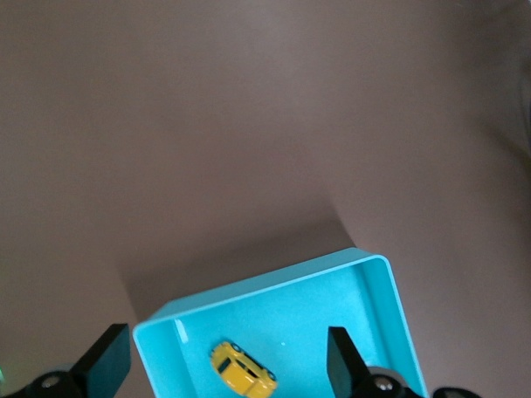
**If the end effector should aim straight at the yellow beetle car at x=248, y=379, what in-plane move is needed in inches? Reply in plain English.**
For the TCP to aim directly at the yellow beetle car at x=248, y=379, the required in-plane correction is 0 inches to the right and 8 inches down.

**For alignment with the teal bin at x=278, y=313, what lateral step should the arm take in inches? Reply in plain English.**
The side-to-side move that centers the gripper on the teal bin at x=278, y=313 is 2 inches to the right.

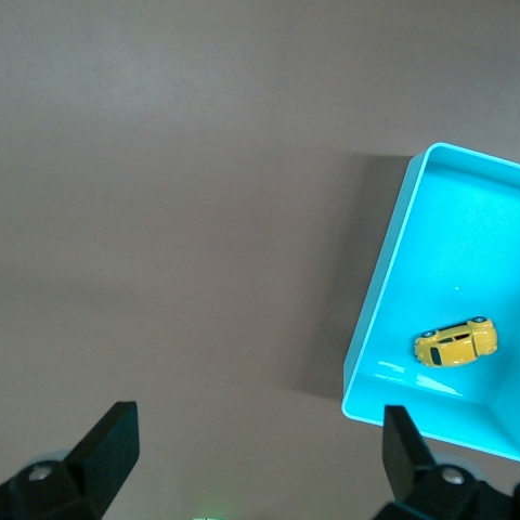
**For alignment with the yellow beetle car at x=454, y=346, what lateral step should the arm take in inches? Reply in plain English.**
The side-to-side move that centers the gripper on the yellow beetle car at x=454, y=346 is 9 inches to the right.

